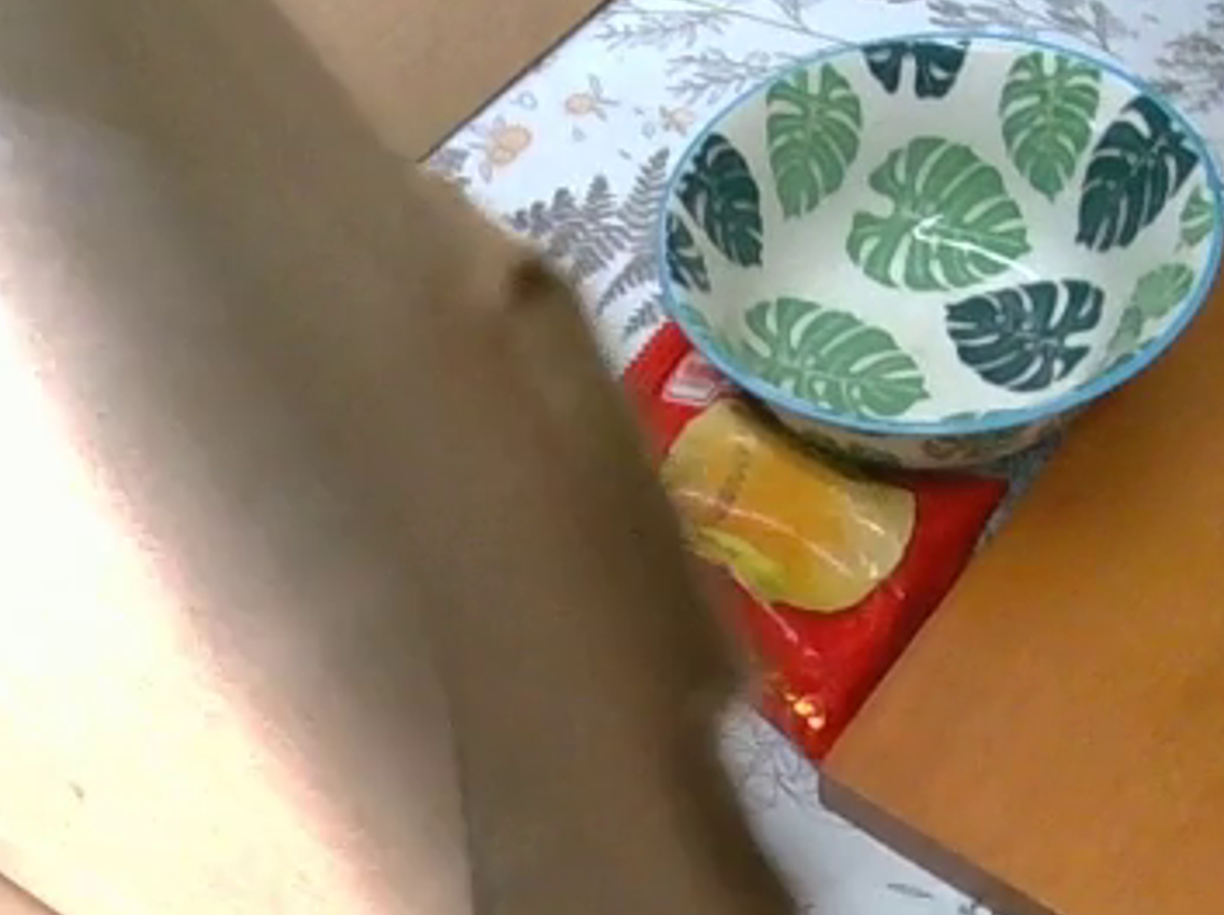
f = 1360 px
- The leaf-patterned bowl at <937, 240>: how wide in millimeters?
- A grasp on the leaf-patterned bowl at <937, 240> requires a jaw opening of about 118 millimetres.
- For the leaf-patterned bowl at <937, 240> and the red snack packet at <837, 559>, which is farther from the camera?
- Between the leaf-patterned bowl at <937, 240> and the red snack packet at <837, 559>, the more distant from the lens is the leaf-patterned bowl.
- Taking depth into account, what's the distance between the leaf-patterned bowl at <937, 240> and the red snack packet at <837, 559> in millimeters?
- The distance from the leaf-patterned bowl at <937, 240> to the red snack packet at <837, 559> is 109 millimetres.
